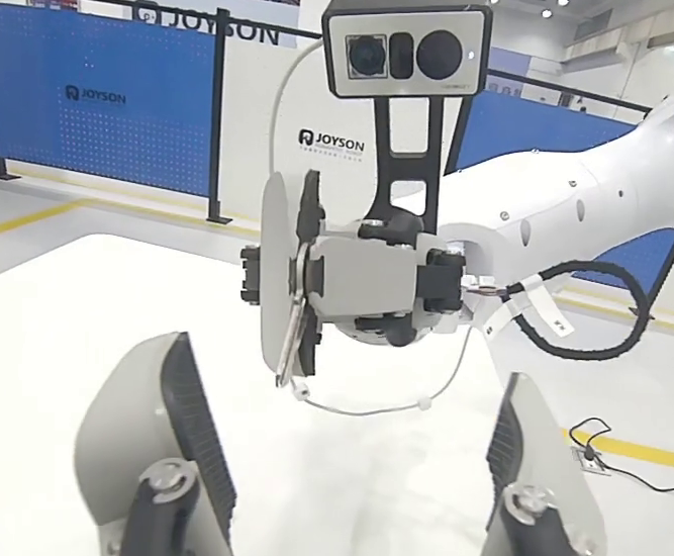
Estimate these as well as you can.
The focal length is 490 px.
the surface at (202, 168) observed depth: 327 centimetres
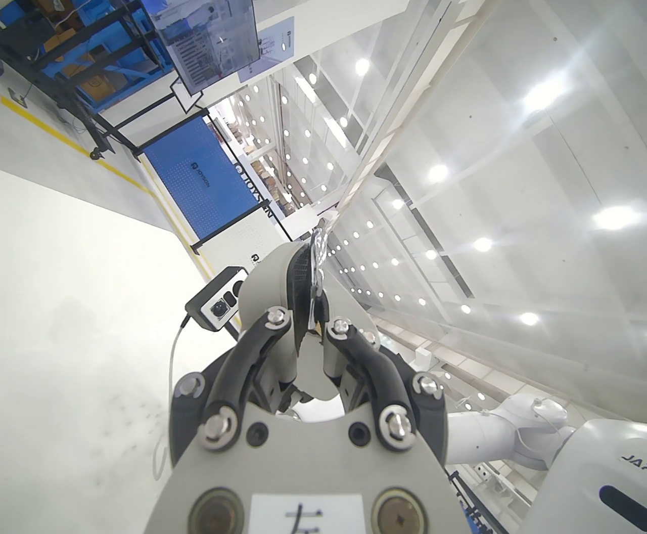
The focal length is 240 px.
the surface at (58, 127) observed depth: 166 centimetres
